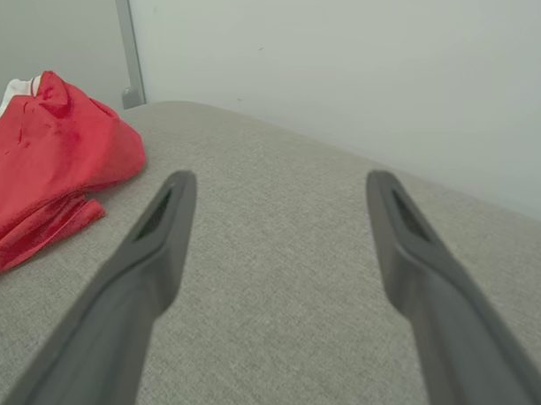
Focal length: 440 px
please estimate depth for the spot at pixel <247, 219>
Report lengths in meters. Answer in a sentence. It's roughly 0.376 m from the lens.
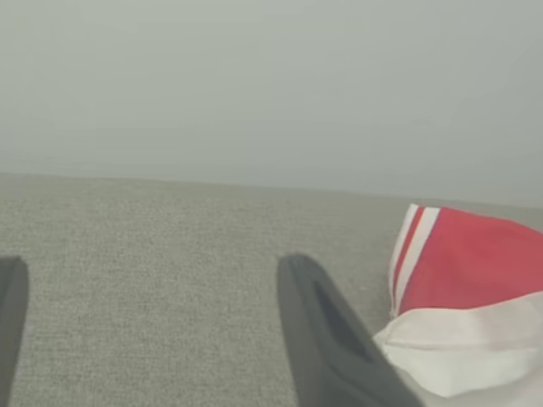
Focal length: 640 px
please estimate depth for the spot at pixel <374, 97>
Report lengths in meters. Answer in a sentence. It's roughly 0.654 m from the lens.
